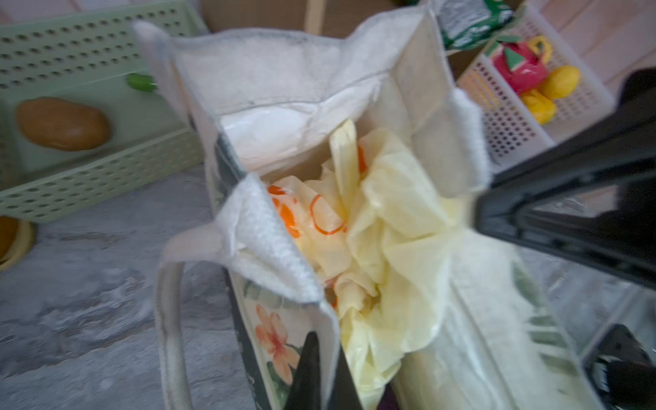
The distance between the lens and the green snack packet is 24 centimeters.
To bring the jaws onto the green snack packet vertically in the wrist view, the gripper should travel 15 centimeters up.
